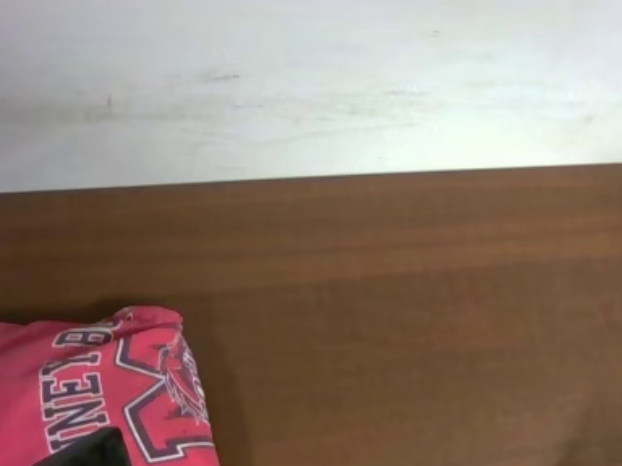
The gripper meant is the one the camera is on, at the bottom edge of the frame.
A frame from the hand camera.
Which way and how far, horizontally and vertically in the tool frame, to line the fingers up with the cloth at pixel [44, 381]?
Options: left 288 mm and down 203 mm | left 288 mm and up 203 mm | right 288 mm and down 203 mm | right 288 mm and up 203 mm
left 288 mm and down 203 mm
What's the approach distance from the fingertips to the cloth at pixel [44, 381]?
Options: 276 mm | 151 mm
276 mm
